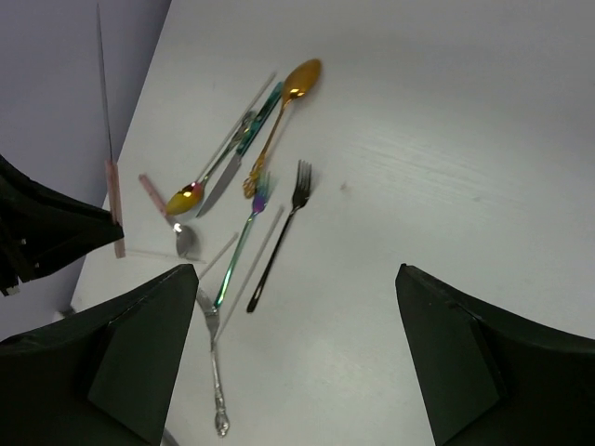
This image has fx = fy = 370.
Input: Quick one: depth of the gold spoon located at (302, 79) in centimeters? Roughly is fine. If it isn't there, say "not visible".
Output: approx. 46 centimeters
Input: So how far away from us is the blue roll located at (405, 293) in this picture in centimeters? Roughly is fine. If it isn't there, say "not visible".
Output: not visible
